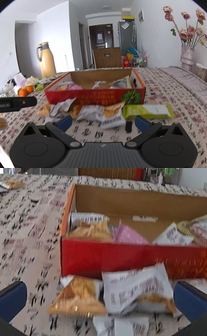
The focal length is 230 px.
(1) What's the depth to the box @ x=161, y=260? No need to be exact.
Solution: About 29 centimetres.
(2) Estimate, in the real 3D scene, the distance from the box @ x=161, y=260 to pixel x=113, y=198. No need to be exact.
Solution: About 23 centimetres.
(3) Which is closer to the camera if you compare pixel x=54, y=170 and pixel x=88, y=175?
Solution: Pixel x=88, y=175.
